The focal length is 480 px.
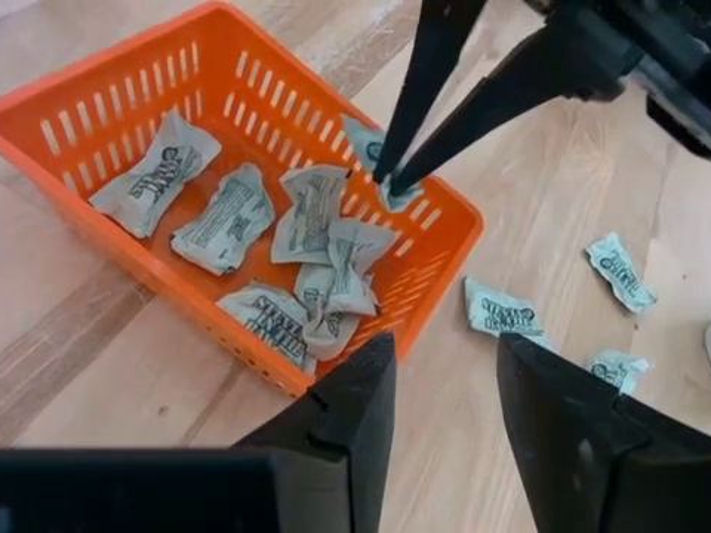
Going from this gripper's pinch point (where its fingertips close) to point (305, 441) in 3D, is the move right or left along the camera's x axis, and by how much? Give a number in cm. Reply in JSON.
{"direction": "left", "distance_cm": 2.6}

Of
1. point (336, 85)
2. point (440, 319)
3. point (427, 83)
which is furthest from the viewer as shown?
point (336, 85)

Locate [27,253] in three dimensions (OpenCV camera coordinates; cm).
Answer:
(-12.6, -0.5, 19.6)

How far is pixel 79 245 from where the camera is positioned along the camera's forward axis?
0.669ft

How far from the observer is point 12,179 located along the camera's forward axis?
0.207 meters

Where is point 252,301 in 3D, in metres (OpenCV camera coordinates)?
(-0.043, 0.015, 0.208)

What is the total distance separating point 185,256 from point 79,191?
0.048 meters

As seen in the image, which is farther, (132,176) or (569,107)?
(569,107)

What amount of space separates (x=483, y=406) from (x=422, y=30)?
0.573 ft

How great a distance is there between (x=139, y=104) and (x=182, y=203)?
0.044m

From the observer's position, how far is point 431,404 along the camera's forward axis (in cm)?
22.7

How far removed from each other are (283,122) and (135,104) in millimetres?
62

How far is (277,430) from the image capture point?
0.208 feet

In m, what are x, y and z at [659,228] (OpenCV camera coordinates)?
(0.241, -0.030, 0.358)

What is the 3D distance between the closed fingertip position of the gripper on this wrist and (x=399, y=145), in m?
0.083

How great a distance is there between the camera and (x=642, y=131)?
413 mm

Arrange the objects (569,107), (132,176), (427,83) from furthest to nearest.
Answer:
1. (569,107)
2. (132,176)
3. (427,83)

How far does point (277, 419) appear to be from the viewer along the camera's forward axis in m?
0.067

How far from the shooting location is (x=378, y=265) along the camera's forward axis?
24.2 cm

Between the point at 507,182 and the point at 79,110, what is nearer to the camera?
the point at 79,110

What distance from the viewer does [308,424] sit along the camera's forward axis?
6.5 centimetres

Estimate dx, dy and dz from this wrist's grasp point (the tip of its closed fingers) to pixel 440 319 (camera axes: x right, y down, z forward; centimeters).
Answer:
(2.5, 0.8, 14.2)

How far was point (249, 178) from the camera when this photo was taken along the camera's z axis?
0.234 meters

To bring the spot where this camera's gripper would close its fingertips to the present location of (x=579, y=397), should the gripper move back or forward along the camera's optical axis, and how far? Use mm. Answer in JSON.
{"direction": "back", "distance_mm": 38}

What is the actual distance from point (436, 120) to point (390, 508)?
23.4cm

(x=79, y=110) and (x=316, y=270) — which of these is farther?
(x=316, y=270)
